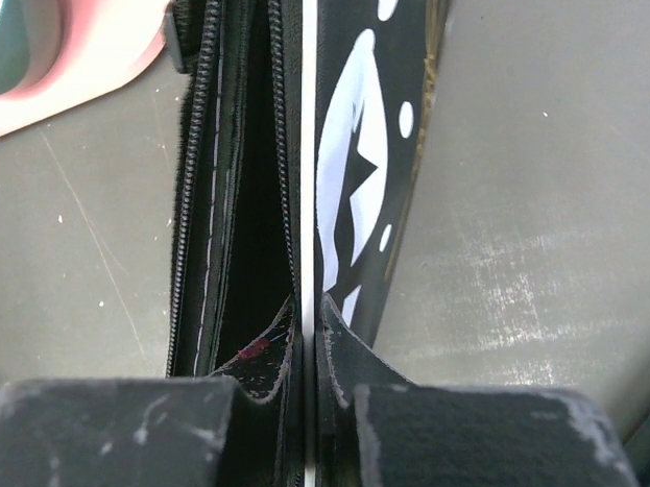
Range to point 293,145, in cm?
11.0 cm
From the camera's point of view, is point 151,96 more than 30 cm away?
yes
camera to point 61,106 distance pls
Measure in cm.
35.4 cm
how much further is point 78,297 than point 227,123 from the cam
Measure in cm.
25.3 cm
